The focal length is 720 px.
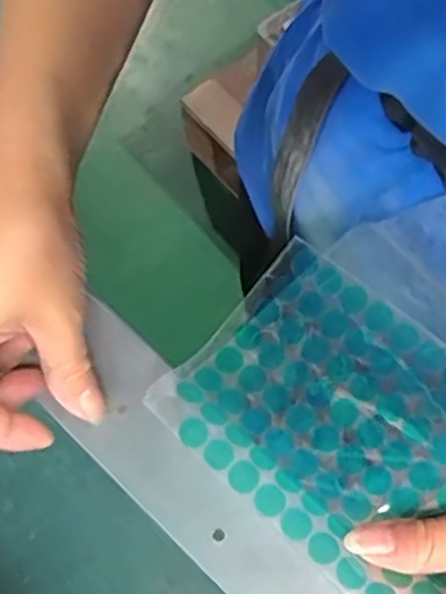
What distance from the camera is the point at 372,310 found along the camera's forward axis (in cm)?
29.0

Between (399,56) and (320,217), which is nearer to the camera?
(399,56)

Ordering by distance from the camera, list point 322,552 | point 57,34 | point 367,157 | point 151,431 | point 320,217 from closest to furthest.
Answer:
point 322,552, point 57,34, point 151,431, point 367,157, point 320,217

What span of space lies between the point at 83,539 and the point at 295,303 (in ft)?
0.73

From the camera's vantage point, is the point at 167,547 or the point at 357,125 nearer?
the point at 357,125

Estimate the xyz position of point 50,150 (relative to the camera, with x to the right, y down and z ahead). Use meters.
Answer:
(-0.064, -0.054, 0.275)

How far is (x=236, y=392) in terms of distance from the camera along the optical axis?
29.5 centimetres

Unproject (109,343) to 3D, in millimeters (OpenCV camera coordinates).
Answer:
(-51, 21, 326)

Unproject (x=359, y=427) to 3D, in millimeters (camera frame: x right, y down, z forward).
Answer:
(54, 52, 278)

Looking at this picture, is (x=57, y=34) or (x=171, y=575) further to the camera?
(x=171, y=575)

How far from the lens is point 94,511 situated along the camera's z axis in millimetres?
436

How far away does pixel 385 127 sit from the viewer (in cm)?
36.2

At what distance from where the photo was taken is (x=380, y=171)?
1.208 feet

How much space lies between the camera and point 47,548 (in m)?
0.43

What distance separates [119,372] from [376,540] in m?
0.14

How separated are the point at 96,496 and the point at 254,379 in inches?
7.52

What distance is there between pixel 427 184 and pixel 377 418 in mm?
135

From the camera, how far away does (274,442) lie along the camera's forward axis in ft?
0.93

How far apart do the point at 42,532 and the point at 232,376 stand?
8.14 inches

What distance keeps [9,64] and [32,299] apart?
3.48 inches

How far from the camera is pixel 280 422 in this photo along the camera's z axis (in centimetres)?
28.7

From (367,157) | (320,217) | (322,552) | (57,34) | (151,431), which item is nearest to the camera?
(322,552)

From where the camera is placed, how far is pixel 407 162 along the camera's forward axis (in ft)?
1.18
